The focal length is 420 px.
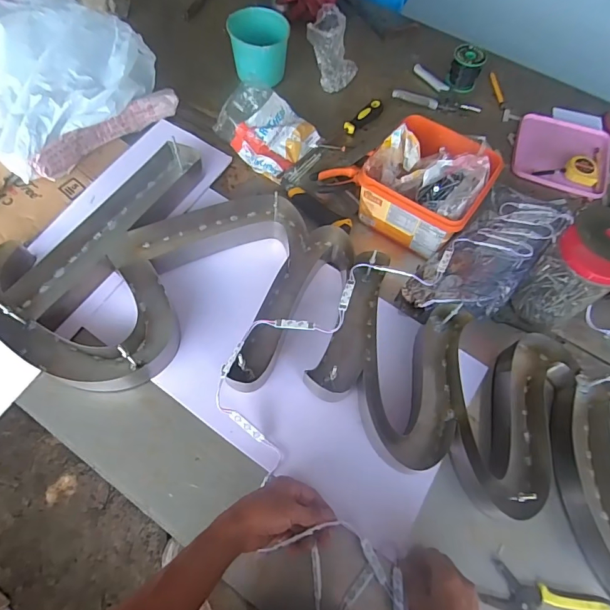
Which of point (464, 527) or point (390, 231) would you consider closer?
point (464, 527)

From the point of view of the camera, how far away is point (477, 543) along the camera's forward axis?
0.557 metres

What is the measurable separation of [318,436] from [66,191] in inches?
24.31

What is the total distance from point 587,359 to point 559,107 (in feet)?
2.085

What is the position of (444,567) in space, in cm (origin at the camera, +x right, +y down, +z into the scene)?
(16.3, 30.4, 48.7)

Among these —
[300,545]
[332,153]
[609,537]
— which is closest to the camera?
[300,545]

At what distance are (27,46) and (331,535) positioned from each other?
930 mm

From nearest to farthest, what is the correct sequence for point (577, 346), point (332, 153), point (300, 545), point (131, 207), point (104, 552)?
point (300, 545)
point (577, 346)
point (131, 207)
point (332, 153)
point (104, 552)

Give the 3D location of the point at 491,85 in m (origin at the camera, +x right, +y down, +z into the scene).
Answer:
(0.437, -0.513, 0.980)

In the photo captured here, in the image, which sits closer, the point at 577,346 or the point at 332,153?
the point at 577,346

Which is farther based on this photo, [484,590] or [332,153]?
[332,153]

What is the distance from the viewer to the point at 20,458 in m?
1.282

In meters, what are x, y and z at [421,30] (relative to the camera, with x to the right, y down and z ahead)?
(0.293, -0.690, 1.053)

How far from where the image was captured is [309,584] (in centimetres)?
52.1

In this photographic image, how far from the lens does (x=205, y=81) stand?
0.908 meters

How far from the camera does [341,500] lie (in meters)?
0.561

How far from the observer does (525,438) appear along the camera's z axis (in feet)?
2.032

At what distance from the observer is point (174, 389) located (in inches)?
24.61

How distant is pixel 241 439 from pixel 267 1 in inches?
41.61

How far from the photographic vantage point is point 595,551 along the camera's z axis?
0.543m

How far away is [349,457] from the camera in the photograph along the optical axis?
584 mm

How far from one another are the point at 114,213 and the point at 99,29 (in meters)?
0.357

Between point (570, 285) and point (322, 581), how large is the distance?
53.4 cm
